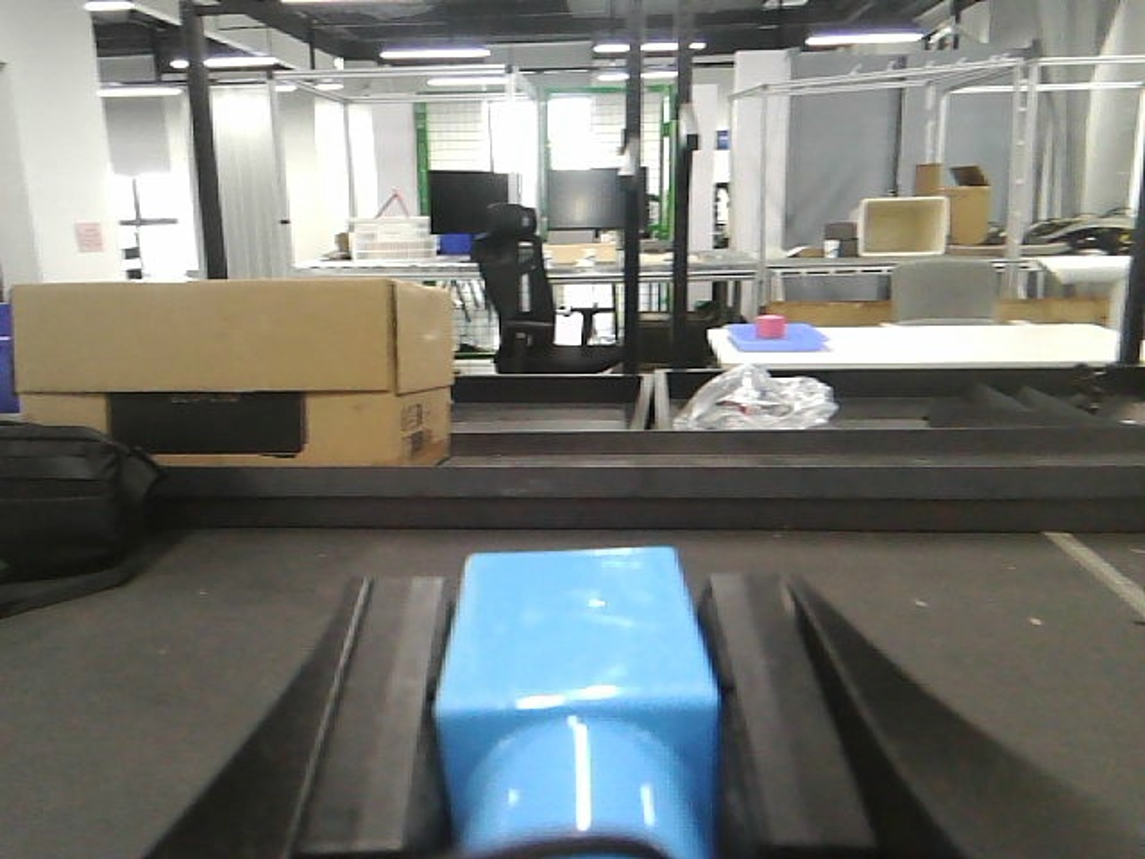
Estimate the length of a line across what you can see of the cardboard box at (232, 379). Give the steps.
Real span: about 21.1 cm
Edge pixels: (232, 281), (232, 464)
Span in the image = 464 - 281 = 183 px
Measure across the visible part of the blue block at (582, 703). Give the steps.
Real span: about 2.7 cm
Edge pixels: (437, 703), (718, 703)
Span in the image = 718 - 437 = 281 px
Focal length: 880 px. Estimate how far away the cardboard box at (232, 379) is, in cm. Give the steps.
Depth = focal length * real span / span in the image = 880 * 21.1 / 183 = 101.5 cm
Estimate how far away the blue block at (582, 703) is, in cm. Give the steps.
Depth = focal length * real span / span in the image = 880 * 2.7 / 281 = 8.5 cm
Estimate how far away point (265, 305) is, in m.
1.00
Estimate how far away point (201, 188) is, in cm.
190.6
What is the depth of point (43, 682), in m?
0.73
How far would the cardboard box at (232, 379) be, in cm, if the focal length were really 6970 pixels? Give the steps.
Depth = focal length * real span / span in the image = 6970 * 21.1 / 183 = 803.6 cm
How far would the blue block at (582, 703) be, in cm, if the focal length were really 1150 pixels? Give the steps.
Depth = focal length * real span / span in the image = 1150 * 2.7 / 281 = 11.0 cm
